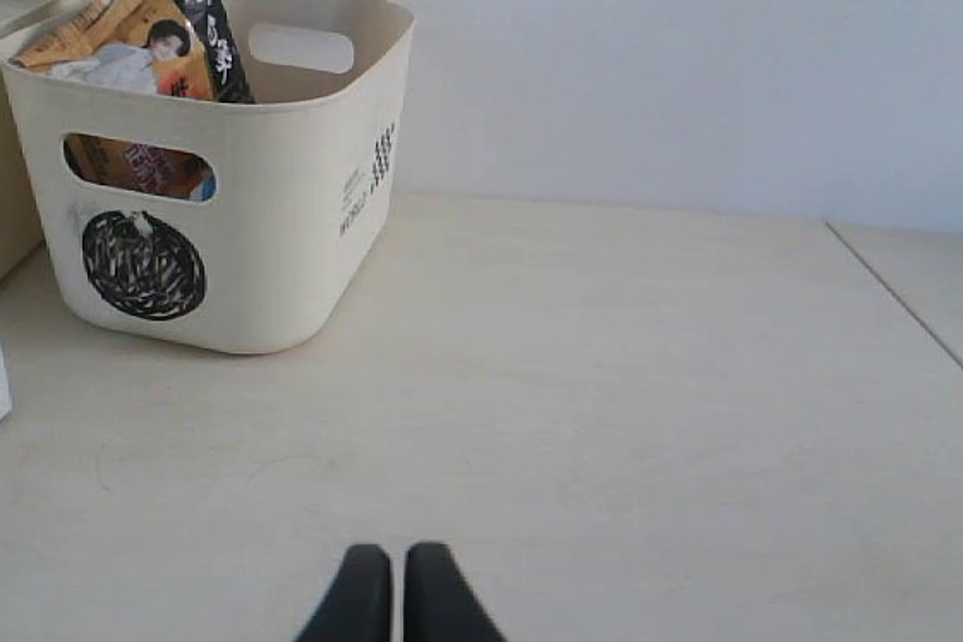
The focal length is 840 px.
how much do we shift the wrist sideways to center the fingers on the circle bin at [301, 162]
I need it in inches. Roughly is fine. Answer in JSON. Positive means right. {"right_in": -2}
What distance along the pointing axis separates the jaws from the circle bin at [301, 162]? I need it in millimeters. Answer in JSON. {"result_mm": 306}
